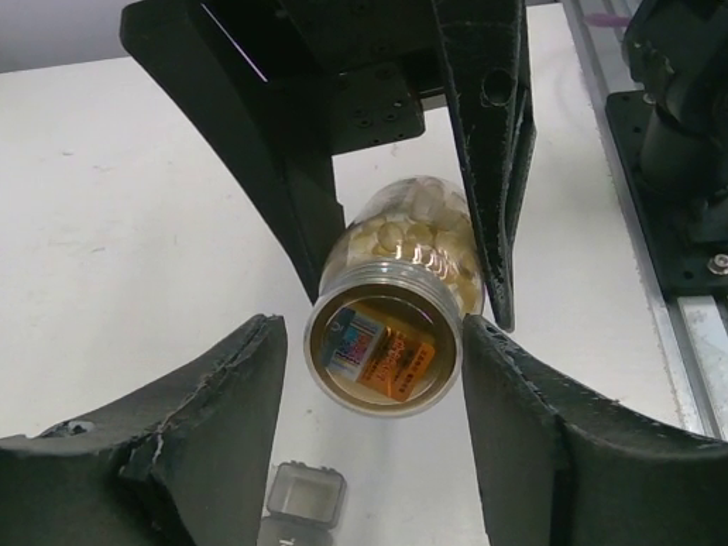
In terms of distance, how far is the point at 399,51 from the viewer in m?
0.163

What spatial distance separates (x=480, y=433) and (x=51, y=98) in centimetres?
65.6

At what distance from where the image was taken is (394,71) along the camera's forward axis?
172 millimetres

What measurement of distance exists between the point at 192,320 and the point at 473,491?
0.224m

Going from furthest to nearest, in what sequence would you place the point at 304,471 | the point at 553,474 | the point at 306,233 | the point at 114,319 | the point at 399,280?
the point at 114,319
the point at 304,471
the point at 306,233
the point at 399,280
the point at 553,474

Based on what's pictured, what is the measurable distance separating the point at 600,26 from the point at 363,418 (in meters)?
0.441

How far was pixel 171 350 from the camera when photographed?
387 mm

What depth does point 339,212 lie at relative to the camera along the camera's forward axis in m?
0.210

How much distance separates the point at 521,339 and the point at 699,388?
0.335ft

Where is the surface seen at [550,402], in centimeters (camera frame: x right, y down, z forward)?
(2.9, 2.0, 8.7)

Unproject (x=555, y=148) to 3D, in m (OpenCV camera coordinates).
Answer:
(0.153, -0.099, 0.437)

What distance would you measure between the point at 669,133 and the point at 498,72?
266 mm

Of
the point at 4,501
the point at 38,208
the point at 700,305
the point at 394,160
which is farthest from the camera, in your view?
the point at 38,208

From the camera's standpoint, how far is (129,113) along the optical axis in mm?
566

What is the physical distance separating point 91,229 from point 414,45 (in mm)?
401

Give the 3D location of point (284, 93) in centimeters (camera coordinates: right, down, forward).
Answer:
(-2.5, -5.7, 17.6)

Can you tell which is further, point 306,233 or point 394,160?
point 394,160

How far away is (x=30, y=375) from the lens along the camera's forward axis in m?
0.396

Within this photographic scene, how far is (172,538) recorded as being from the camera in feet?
0.242

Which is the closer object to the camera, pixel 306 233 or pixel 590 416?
pixel 590 416

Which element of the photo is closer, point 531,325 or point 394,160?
point 531,325

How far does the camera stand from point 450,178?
436mm

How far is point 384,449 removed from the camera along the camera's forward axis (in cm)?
32.2
